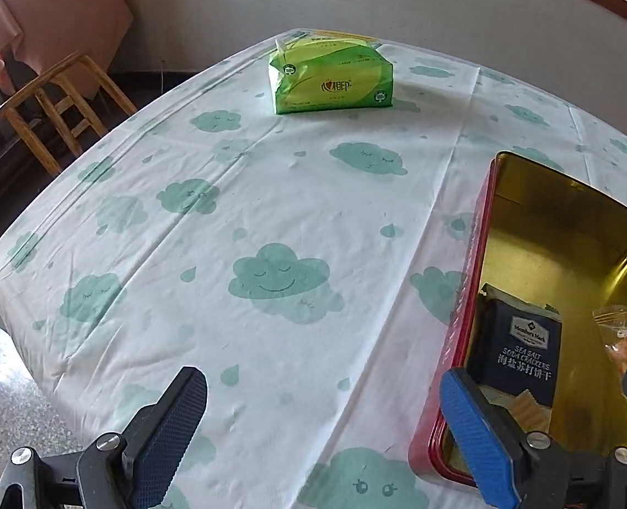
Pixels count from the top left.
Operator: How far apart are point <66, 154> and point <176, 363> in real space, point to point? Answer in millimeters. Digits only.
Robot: 1406
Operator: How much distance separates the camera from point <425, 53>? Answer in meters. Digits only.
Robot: 0.502
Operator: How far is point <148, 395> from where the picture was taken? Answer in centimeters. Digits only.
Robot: 18.0
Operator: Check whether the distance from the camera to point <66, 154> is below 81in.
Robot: Yep.
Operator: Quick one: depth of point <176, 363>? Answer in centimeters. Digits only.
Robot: 19.3
